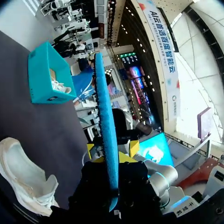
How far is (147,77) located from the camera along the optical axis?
263.36 inches

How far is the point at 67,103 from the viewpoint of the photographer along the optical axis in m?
0.836

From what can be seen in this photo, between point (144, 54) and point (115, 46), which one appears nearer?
point (144, 54)

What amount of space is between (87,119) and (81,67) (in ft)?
4.413

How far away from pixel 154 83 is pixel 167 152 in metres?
5.805

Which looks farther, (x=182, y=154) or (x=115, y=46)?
(x=115, y=46)

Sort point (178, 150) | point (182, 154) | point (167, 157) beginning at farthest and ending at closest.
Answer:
point (178, 150)
point (182, 154)
point (167, 157)

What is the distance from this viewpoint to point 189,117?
15.663 feet

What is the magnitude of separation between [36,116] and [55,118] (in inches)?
7.13

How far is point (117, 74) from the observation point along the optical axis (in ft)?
23.195

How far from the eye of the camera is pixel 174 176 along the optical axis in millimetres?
348

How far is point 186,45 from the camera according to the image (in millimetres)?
3583

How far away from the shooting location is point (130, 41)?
6.445m

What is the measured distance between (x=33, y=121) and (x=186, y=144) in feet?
18.103

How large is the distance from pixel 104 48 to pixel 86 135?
23.360 ft

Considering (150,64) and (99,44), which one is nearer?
(150,64)

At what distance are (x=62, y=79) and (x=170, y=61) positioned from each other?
659.7 centimetres

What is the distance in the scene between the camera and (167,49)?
4.618 metres

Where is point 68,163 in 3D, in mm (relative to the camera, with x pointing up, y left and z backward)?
(-298, 262, -480)

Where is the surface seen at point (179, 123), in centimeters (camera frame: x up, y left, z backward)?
(-77.8, -447.9, -549.4)

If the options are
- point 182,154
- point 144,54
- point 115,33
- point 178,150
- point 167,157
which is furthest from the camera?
point 115,33

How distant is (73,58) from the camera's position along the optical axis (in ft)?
15.787

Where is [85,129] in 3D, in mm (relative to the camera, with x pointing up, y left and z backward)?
(-561, 871, -3083)
